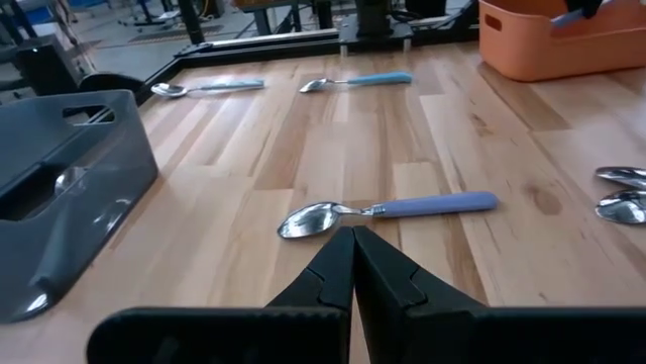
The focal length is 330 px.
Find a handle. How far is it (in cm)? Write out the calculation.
Pixel: (467, 201)
Edge pixels: (384, 209), (497, 199)
Size in the image = √((497 - 384)² + (209 - 199)²) = 113 px
True size ≈ 8.4 cm
Distance = focal length · true size / size in the image = 330 · 8.4 / 113 = 24.5 cm
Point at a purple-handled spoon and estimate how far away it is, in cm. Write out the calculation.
Pixel: (310, 220)
Edge pixels: (281, 224), (491, 193)
Size in the image = √((491 - 281)² + (224 - 193)²) = 212 px
True size ≈ 16.1 cm
Distance = focal length · true size / size in the image = 330 · 16.1 / 212 = 25.1 cm
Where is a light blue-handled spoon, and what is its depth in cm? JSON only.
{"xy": [396, 77], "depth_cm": 44.3}
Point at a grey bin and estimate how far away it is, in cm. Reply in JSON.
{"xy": [62, 218], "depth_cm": 22.3}
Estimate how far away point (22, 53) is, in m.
2.644
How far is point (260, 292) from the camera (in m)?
0.210
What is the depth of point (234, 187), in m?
0.303
